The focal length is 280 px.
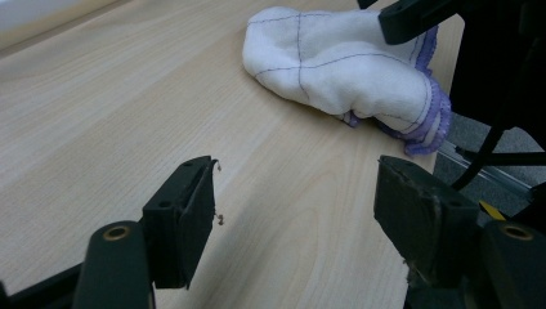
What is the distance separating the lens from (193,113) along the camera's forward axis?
17.6cm

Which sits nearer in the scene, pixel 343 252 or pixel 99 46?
pixel 343 252

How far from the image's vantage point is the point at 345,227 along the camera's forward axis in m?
0.158

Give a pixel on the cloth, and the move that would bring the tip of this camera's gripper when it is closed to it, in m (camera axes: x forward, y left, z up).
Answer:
[335, 66], offset (0.064, -0.030, 0.064)

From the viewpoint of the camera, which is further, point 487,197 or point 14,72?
point 487,197

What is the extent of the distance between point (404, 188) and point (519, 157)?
1.350 meters

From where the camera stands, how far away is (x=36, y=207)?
0.411 ft

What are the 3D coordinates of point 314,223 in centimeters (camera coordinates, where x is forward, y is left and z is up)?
(15.5, -2.3, -3.8)

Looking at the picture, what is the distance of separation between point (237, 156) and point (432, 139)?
130 mm

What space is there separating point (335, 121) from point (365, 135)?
0.078 feet

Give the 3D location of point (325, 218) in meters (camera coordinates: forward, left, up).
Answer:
(0.158, -0.029, -0.036)

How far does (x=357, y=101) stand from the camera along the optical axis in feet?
0.581

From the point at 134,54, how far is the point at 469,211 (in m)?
0.208

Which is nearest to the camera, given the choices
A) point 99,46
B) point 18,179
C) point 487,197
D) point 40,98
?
point 18,179

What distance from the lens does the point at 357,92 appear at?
0.173 m

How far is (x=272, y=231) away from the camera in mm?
147

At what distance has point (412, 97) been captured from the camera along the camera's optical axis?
6.82 inches

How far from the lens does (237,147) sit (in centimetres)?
17.0
